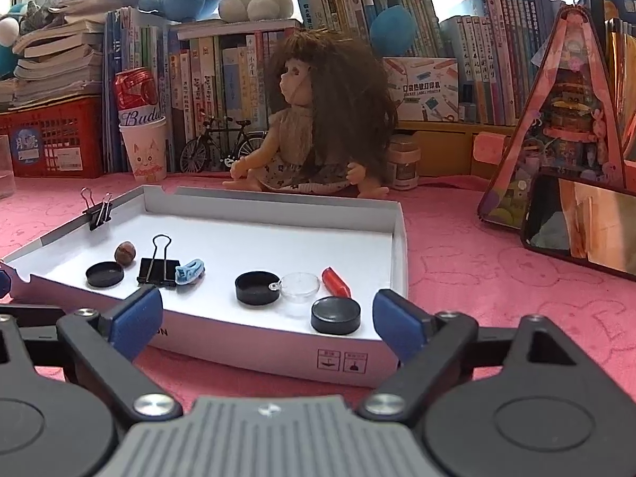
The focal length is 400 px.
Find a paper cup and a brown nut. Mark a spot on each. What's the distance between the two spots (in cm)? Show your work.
Paper cup: pixel (144, 141), depth ≈ 59.1 cm
Brown nut: pixel (123, 254), depth ≈ 32.9 cm
Offset in the image plane ≈ 15.2 cm
Depth offset = 59.1 − 32.9 = 26.2 cm
Distance = √(offset in the image plane² + depth offset²) = √(15.2² + 26.2²) = 30.3 cm
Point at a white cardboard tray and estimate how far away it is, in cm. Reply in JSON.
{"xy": [238, 233], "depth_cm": 40.5}
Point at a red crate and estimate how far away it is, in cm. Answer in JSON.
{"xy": [56, 139], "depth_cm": 67.3}
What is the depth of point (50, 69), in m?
0.625
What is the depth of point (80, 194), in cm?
57.1
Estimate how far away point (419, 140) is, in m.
0.555
